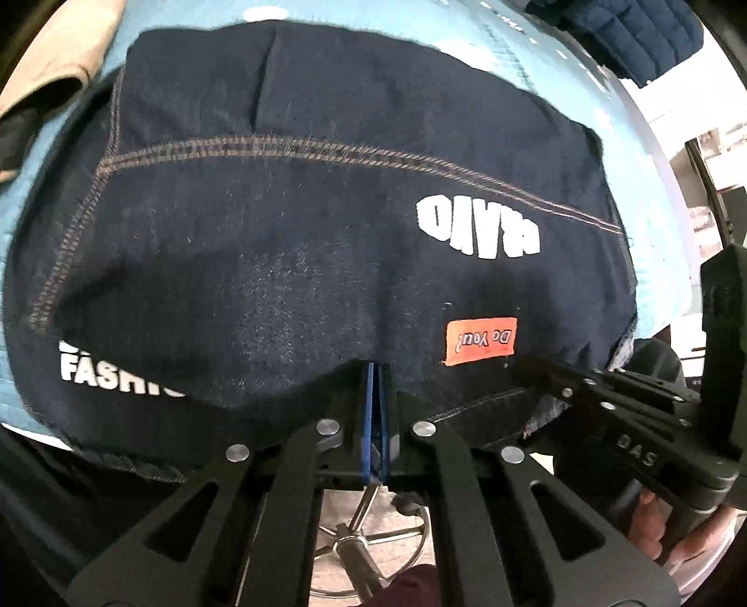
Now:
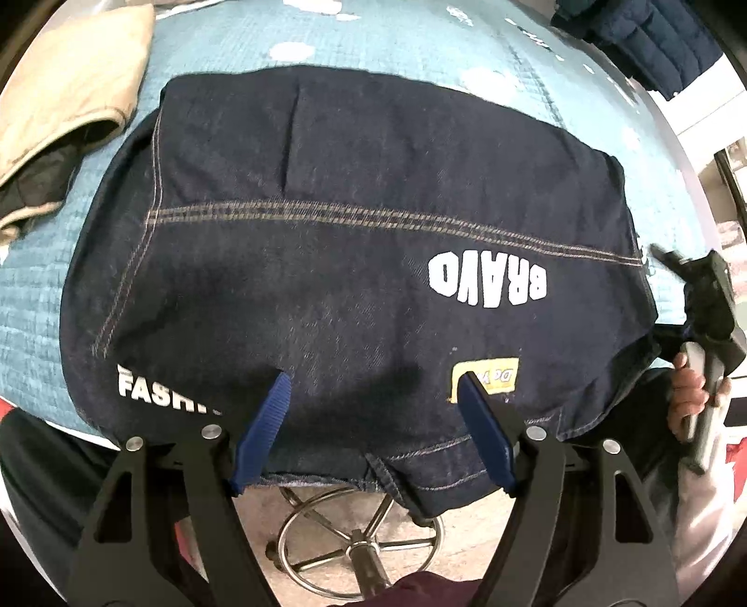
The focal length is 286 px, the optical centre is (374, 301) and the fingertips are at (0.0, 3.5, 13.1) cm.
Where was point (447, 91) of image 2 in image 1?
[426, 50]
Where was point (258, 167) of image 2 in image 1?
[226, 104]
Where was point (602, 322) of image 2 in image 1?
[591, 286]
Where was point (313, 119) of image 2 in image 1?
[289, 62]
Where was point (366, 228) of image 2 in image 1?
[347, 165]
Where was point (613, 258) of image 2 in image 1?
[597, 222]
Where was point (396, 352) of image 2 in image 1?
[382, 307]
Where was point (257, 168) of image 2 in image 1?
[224, 106]
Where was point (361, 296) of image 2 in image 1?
[340, 242]
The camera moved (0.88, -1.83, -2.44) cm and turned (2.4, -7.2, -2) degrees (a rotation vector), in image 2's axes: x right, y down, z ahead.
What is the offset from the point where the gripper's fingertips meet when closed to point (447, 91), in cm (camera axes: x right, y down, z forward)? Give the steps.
Match in image 1: (426, 50)
Lens distortion: too large to triangulate
Depth ≈ 17.9 cm
Right of the camera ≈ 5.9 cm
Down from the camera ≈ -16.9 cm
From the fingertips = (right, down, depth) - fingertips = (5.9, -16.9, 17.9) - (0.0, 3.5, 13.1) = (5.9, -20.4, 4.8) cm
Would the fingertips close on that exact spot? no
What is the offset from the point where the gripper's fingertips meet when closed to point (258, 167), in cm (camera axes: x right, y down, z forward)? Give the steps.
Match in image 1: (226, 104)
Lens distortion: too large to triangulate
Depth ≈ 13.7 cm
Right of the camera ≈ -6.4 cm
Down from the camera ≈ -7.5 cm
From the fingertips = (right, down, depth) - fingertips = (-6.4, -7.5, 13.7) - (0.0, 3.5, 13.1) = (-6.4, -11.0, 0.6) cm
Would the fingertips close on that exact spot? no
